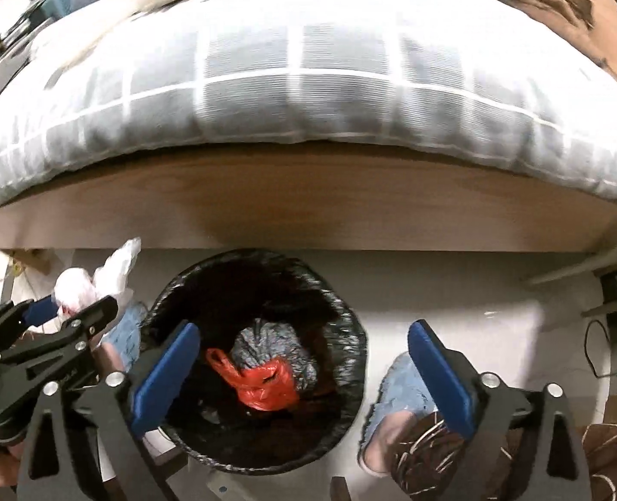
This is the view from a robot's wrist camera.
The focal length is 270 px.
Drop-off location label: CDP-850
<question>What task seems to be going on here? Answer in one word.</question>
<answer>Cleaning</answer>
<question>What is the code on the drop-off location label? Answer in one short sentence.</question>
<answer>The drop-off location label is CDP-850.</answer>
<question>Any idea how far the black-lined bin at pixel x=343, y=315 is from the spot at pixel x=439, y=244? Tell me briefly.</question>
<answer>It's about 14.8 centimetres.</answer>
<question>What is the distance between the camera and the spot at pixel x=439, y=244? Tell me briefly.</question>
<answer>Depth: 30.2 centimetres.</answer>
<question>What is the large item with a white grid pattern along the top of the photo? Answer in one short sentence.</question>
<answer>It is grey and white checked bedding.</answer>
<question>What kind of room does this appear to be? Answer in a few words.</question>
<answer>A bedroom</answer>
